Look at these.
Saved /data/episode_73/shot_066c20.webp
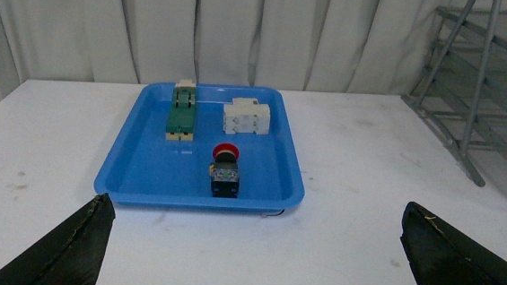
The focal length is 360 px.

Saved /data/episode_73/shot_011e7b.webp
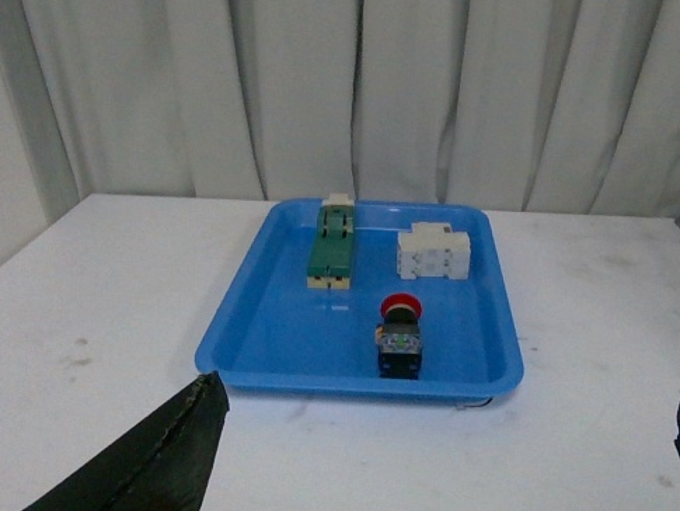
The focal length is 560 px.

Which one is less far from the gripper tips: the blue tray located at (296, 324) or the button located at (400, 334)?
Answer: The button.
